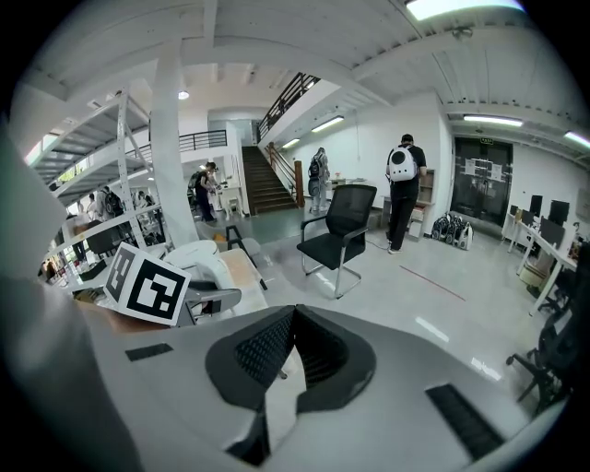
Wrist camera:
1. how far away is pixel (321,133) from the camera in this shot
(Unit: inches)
143.4 inches
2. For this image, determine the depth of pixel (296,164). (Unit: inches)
127.0 inches
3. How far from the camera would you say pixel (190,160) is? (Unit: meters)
4.421 meters
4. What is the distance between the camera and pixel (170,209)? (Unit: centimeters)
102.1 centimeters
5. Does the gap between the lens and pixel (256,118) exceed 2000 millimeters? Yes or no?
yes
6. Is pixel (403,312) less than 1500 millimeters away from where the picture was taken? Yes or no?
yes
